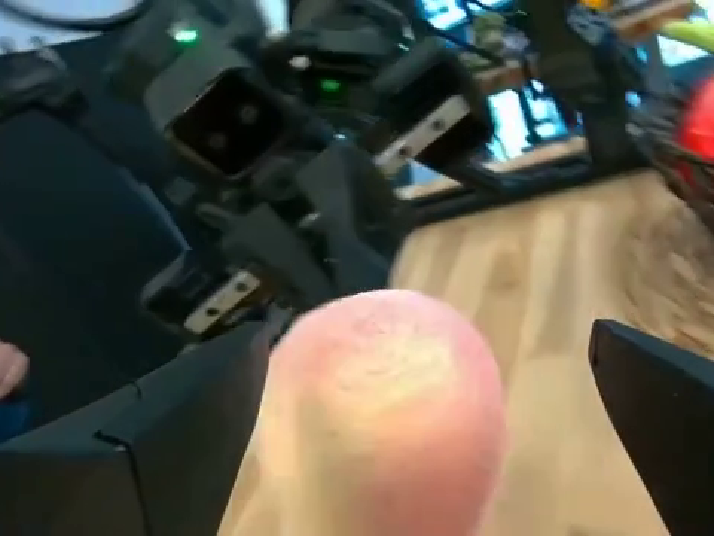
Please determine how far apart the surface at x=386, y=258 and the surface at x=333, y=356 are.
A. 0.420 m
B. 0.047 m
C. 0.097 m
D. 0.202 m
C. 0.097 m
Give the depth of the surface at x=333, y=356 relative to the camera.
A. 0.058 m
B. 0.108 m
B. 0.108 m
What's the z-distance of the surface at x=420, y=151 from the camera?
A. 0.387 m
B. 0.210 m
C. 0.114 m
B. 0.210 m
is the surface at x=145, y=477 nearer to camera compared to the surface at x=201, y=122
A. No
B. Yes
B. Yes
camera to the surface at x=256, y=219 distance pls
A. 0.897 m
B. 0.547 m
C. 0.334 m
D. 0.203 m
D. 0.203 m
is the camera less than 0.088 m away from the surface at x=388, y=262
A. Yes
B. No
B. No
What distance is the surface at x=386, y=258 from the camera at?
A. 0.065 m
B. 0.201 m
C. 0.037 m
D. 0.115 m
B. 0.201 m
